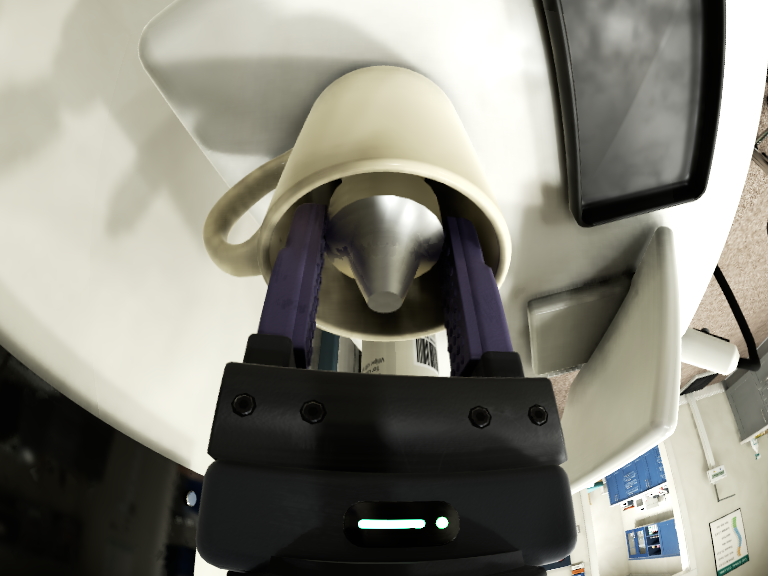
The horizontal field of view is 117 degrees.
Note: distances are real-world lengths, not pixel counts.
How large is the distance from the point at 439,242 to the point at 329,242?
36 mm

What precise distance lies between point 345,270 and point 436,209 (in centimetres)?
3.7

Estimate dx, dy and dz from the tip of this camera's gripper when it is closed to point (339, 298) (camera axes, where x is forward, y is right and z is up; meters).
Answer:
(0.020, -0.018, -0.025)

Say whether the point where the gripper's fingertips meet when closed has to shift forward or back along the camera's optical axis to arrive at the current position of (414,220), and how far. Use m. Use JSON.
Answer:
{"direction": "back", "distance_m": 0.018}

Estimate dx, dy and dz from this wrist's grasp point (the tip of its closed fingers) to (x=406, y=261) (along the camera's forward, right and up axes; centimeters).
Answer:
(-2.0, 0.6, -1.3)

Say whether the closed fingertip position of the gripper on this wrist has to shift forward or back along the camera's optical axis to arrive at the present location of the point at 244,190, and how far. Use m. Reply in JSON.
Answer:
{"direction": "forward", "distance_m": 0.026}

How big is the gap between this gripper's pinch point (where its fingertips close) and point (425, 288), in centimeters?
3.7

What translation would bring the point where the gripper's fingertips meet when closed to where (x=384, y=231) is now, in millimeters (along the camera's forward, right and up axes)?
(-19, 0, -4)

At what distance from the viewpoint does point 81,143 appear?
0.991 feet

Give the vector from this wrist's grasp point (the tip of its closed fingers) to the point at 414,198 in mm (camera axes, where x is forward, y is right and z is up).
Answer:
(-18, 9, 6)

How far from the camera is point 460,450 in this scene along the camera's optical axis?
0.063 meters

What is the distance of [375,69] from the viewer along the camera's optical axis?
14.2cm

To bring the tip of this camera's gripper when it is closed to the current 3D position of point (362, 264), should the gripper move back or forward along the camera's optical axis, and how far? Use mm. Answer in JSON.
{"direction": "back", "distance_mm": 20}

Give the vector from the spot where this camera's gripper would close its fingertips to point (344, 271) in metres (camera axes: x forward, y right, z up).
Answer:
(0.001, -0.014, -0.015)

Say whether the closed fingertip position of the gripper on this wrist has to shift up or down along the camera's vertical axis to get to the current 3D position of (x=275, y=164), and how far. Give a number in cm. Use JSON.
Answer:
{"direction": "up", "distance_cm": 3.6}

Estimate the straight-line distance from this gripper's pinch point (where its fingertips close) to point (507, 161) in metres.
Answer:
0.102

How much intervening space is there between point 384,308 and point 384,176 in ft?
0.136

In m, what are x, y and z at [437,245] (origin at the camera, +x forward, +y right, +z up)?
(0.120, 0.017, 0.014)

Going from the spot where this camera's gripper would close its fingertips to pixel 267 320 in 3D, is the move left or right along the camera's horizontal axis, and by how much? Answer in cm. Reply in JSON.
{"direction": "left", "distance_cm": 2.8}

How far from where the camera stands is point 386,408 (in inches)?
2.63
